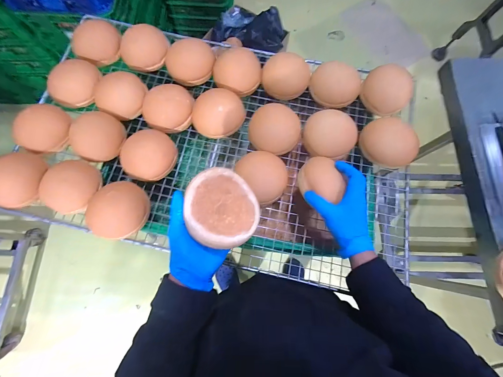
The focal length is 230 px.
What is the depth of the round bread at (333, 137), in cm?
51.4
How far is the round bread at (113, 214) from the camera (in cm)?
47.2
